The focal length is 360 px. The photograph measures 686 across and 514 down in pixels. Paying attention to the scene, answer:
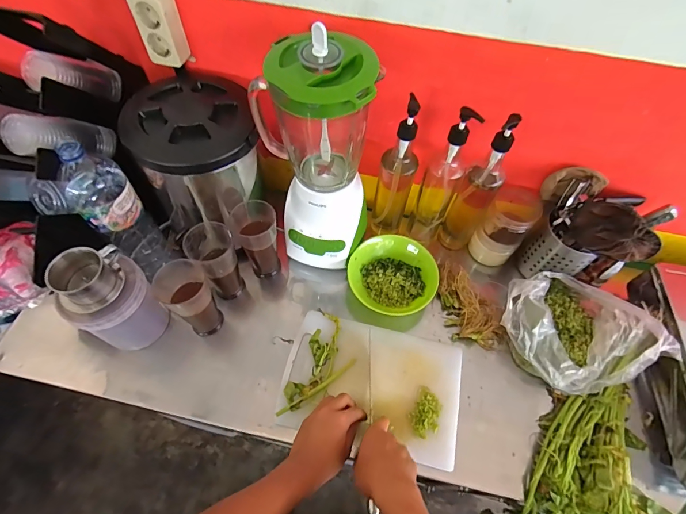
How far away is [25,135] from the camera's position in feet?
1.71

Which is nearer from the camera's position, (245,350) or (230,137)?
(230,137)

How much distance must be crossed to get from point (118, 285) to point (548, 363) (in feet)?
2.32

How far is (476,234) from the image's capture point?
2.489ft

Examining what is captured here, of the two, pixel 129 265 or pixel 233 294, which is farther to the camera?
pixel 233 294

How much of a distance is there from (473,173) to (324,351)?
0.41 meters

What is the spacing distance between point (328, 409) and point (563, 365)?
38.6 centimetres

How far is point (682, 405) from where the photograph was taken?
57.2 cm

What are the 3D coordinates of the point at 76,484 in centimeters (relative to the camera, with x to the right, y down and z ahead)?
(-88.6, 75.8, 120.8)

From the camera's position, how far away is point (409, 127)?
0.57 meters

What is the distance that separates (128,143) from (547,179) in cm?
71.0

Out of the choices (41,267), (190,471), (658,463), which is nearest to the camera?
(41,267)

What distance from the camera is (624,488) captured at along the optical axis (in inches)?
21.22

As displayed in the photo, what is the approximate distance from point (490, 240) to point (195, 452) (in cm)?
121.4

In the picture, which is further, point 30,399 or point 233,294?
point 30,399

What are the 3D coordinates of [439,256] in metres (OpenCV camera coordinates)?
(0.221, -0.001, 0.828)

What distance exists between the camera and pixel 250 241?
63.3 cm

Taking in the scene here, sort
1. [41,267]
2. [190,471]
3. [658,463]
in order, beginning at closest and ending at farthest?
[41,267], [658,463], [190,471]

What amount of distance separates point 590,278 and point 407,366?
40.6cm

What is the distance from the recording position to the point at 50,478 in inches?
47.64

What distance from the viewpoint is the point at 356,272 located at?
72.7cm

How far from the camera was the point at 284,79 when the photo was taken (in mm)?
449

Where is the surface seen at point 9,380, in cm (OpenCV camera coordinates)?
(-120.8, 44.9, 131.8)
